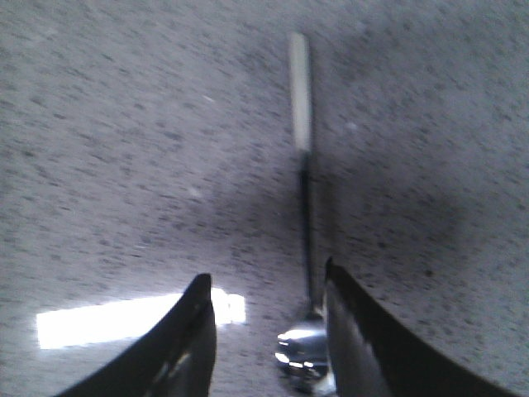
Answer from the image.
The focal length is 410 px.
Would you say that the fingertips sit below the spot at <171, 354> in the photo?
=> No.
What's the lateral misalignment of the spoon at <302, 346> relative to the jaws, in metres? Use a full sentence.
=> Measured sideways from the fingers, the position of the spoon at <302, 346> is 0.017 m to the right.
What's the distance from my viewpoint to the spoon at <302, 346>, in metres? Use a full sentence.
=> In camera coordinates, the spoon at <302, 346> has a depth of 0.204 m.
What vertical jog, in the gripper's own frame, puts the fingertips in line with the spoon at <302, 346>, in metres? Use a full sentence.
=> The end-effector-frame vertical offset from the gripper line to the spoon at <302, 346> comes out to 0.074 m down.
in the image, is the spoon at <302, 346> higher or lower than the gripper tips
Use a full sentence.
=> The spoon at <302, 346> is lower in the image.
